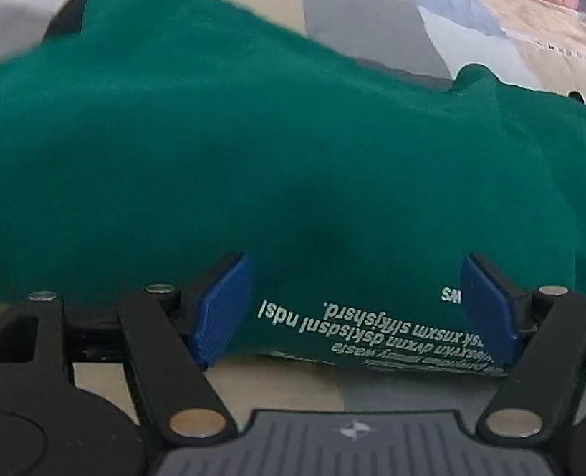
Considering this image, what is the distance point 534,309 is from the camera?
10.2cm

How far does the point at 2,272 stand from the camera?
19.4cm

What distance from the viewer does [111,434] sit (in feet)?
0.21

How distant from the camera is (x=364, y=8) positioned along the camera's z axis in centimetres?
57.5

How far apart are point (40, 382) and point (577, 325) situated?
3.46 inches

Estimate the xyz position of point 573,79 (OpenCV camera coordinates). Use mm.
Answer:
(398, -215, 667)

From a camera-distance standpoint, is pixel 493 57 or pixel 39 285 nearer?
pixel 39 285

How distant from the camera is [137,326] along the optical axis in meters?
0.09

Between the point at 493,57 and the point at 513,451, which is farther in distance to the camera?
the point at 493,57

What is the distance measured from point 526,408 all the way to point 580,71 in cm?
79.5

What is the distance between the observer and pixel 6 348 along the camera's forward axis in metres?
0.09

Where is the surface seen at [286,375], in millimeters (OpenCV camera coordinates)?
(-4, 65, 248)

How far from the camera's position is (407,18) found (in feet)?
1.96

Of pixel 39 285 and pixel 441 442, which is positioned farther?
pixel 39 285

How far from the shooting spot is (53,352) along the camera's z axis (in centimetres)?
8.1

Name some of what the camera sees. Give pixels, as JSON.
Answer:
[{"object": "dark green garment", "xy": [215, 155]}]

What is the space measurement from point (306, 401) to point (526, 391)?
183 mm
